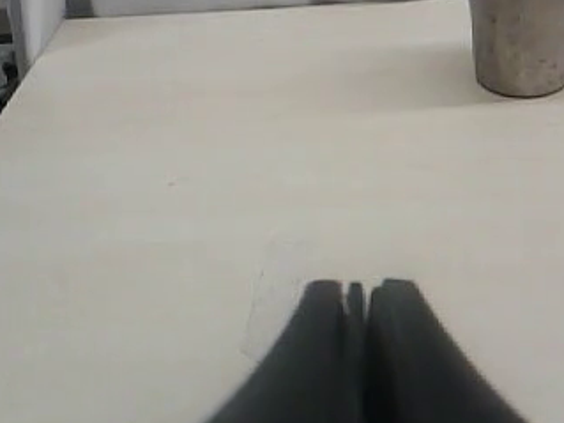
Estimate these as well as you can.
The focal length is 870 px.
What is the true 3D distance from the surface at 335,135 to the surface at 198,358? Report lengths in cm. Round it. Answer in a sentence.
As the crow flies, the surface at 335,135 to the surface at 198,358 is 18cm.

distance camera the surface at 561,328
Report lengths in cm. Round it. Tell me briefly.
The camera is separated from the surface at 561,328 by 37cm.

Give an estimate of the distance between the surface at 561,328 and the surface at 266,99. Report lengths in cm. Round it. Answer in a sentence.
In the real scene, the surface at 561,328 and the surface at 266,99 are separated by 26cm, point to point.

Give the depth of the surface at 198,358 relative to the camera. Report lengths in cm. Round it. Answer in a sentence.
From where the picture was taken, the surface at 198,358 is about 38cm away.

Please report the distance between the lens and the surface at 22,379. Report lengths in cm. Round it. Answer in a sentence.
Judging by eye, the surface at 22,379 is 39cm from the camera.

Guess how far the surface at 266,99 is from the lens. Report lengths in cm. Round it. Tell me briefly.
The camera is separated from the surface at 266,99 by 56cm.

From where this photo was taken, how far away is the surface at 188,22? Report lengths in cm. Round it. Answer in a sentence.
The camera sees the surface at 188,22 at a depth of 68cm.

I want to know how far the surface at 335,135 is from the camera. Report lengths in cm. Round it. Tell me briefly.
The surface at 335,135 sits 51cm from the camera.

